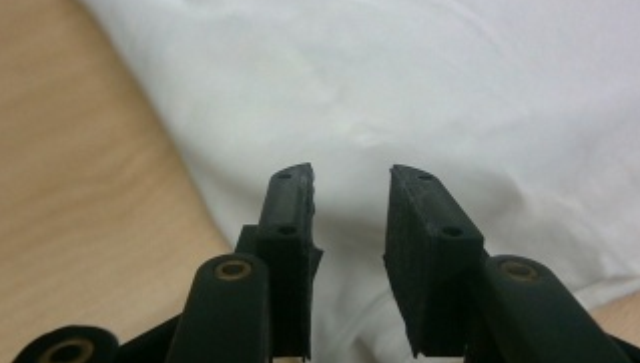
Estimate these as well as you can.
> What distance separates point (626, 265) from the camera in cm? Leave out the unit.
17.4
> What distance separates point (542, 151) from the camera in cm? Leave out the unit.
20.1
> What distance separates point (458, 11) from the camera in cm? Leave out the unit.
25.3
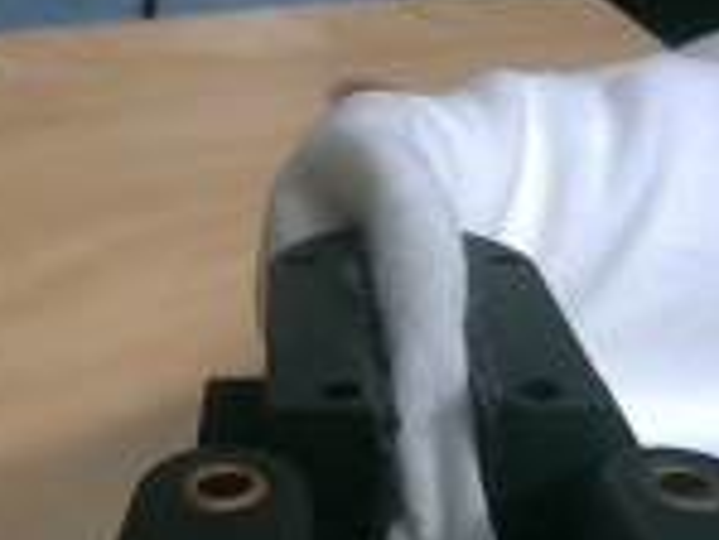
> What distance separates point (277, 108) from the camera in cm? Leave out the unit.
44.1
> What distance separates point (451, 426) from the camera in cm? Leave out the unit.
8.6
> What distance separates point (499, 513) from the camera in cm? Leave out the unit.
8.1
